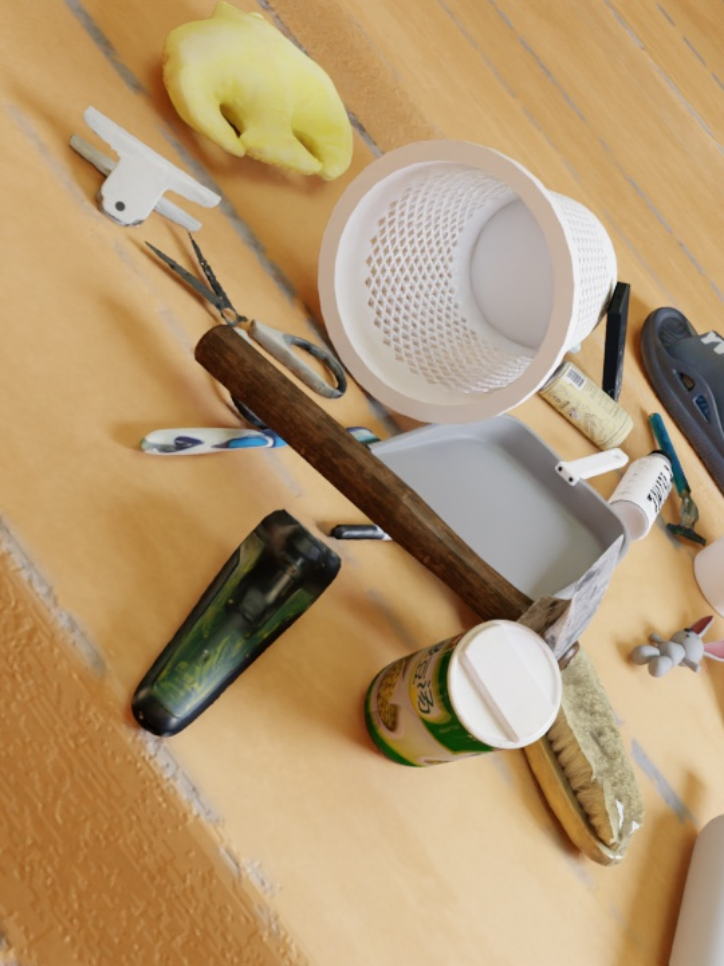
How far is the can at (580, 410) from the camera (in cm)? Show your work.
Edge pixels: (552, 374), (624, 440)
True span across the line of sight ≈ 8.4 cm
Span in the image = √((624 − 552)² + (440 − 374)²) = 98 px
Focal length ≈ 1230 px
Depth = focal length × true span ÷ span in the image = 1230 × 8.4 ÷ 98 = 105.4 cm
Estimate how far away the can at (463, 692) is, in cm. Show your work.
Edge pixels: (372, 741), (556, 661)
True span across the line of sight ≈ 11.1 cm
Span in the image = √((556 − 372)² + (741 − 661)²) = 201 px
Depth = focal length × true span ÷ span in the image = 1230 × 11.1 ÷ 201 = 67.9 cm
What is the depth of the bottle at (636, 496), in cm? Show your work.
Edge pixels: (669, 460), (625, 534)
True span across the line of sight ≈ 7.3 cm
Span in the image = √((669 − 625)² + (534 − 460)²) = 86 px
Depth = focal length × true span ÷ span in the image = 1230 × 7.3 ÷ 86 = 104.4 cm
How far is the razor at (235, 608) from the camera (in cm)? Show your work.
Edge pixels: (311, 532), (144, 728)
True span across the line of sight ≈ 13.8 cm
Span in the image = √((311 − 144)² + (728 − 532)²) = 257 px
Depth = focal length × true span ÷ span in the image = 1230 × 13.8 ÷ 257 = 66.0 cm
